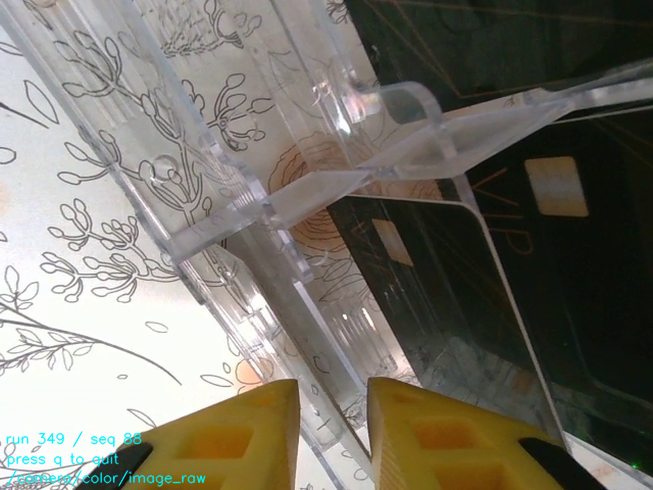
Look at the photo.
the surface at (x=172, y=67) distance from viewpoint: 108 mm.
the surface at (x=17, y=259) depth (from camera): 109 mm.
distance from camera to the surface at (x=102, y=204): 111 mm.
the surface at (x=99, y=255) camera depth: 114 mm.
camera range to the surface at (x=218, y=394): 135 mm.
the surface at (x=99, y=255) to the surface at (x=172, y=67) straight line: 57 mm.
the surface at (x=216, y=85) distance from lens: 112 mm.
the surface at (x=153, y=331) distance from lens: 124 mm.
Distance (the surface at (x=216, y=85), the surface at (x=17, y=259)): 73 mm.
